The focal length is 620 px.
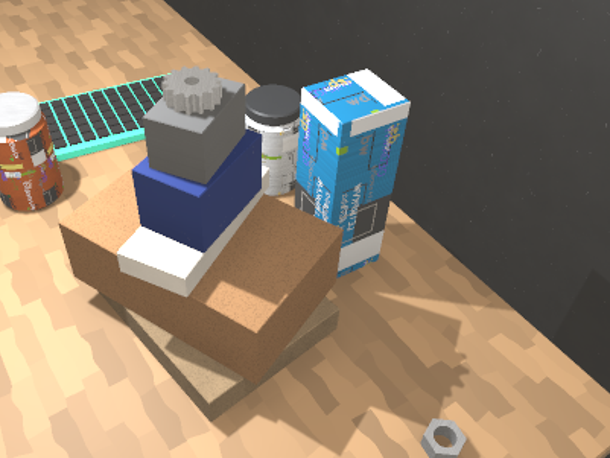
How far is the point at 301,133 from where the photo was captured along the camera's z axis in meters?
0.60

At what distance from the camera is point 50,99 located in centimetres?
90.3

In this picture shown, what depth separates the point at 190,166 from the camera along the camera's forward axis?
47.5 centimetres

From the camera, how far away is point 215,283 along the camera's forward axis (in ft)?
1.73

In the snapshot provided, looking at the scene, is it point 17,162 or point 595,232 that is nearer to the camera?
point 17,162

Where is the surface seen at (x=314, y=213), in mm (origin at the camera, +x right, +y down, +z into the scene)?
(9, -16, 638)

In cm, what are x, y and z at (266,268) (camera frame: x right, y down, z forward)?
(-3.4, 3.4, 54.4)

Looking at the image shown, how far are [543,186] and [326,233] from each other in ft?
1.45

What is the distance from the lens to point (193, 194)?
475 mm

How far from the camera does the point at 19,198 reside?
71.2 centimetres

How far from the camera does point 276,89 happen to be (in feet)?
2.41

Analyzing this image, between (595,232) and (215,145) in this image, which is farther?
(595,232)

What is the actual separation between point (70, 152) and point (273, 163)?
0.28m

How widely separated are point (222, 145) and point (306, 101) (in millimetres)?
115

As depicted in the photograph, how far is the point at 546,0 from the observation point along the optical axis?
77.1 centimetres

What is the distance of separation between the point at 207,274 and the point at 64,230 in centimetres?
14.9
